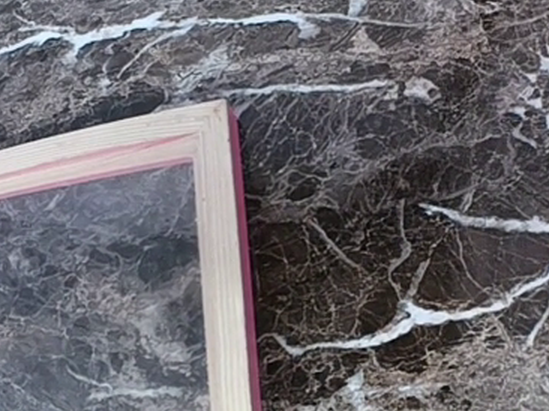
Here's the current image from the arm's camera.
Query: Is pixel (482,234) at less than 16 centimeters from the camera?
Result: no
Query: Compute the depth of pixel (201,410) in camera coordinates. Tell me briefly.
Result: Approximately 21.2 centimeters.
Query: Need the farther of pixel (506,18) and pixel (464,395) from the camera. Tell me briefly.
Result: Pixel (506,18) is further.
Query: What's the z-distance of pixel (146,219) from the camera? Tell me briefly.
Result: It's about 23.8 centimeters away.
Query: depth from camera for pixel (210,150)
Tell me briefly.
Result: Close to 22.0 centimeters.
Query: Depth of pixel (99,330) from the viewer? Tell me briefly.
Result: Approximately 22.8 centimeters.
